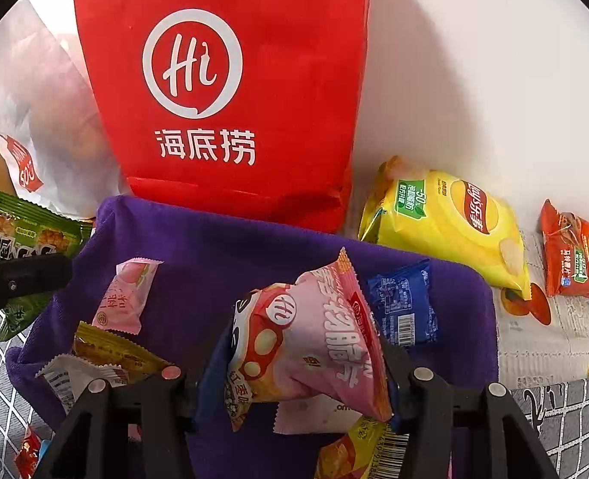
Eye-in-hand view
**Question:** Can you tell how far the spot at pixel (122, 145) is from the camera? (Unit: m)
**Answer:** 0.204 m

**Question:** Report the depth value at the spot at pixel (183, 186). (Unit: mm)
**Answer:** 222 mm

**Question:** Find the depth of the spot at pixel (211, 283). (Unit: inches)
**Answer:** 7.8 in

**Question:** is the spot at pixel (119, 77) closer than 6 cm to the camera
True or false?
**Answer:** false

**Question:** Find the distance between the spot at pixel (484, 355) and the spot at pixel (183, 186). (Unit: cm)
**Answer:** 27.5 cm

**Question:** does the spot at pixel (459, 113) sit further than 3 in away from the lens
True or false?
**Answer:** true

